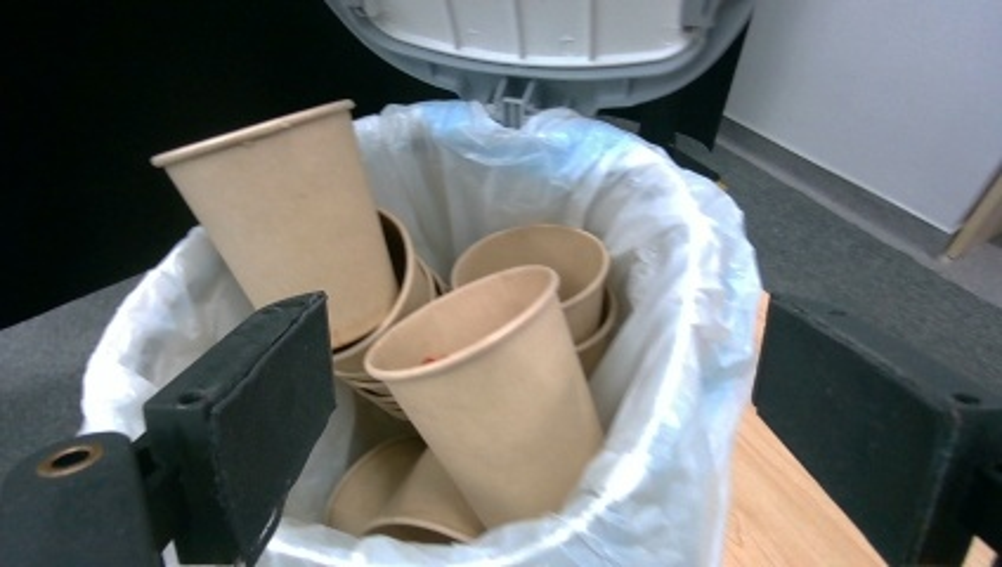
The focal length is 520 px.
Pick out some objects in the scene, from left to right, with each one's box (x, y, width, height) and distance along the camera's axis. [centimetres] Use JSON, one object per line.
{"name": "clear plastic bag", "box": [83, 102, 678, 465], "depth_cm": 13.9}
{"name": "brown paper cup", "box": [151, 102, 246, 245], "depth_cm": 16.9}
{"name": "brown paper cup", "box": [326, 437, 99, 99], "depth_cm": 27.4}
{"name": "brown paper cup", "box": [333, 210, 104, 163], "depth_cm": 21.4}
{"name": "brown paper cup", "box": [366, 265, 237, 262], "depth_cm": 14.5}
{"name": "brown paper cup", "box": [366, 449, 118, 94], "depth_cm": 20.5}
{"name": "brown paper cup", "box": [451, 224, 159, 119], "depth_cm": 24.5}
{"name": "brown paper cup", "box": [577, 288, 42, 88], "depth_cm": 22.1}

